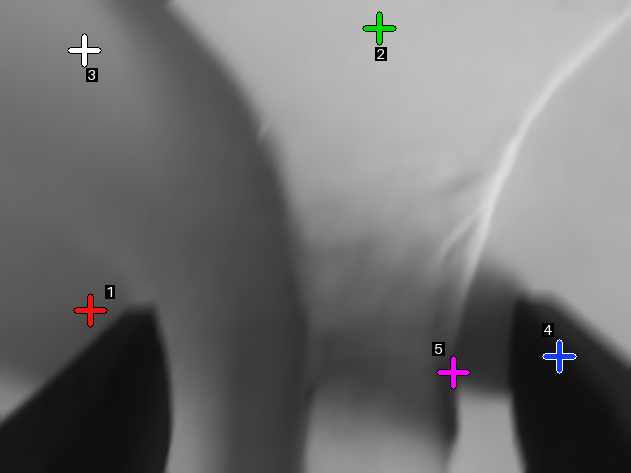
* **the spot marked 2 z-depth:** 0.097 m.
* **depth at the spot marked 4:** 0.098 m.
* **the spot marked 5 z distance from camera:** 0.128 m.
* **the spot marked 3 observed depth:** 0.112 m.
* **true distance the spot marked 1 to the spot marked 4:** 0.070 m.
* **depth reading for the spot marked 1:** 0.126 m.
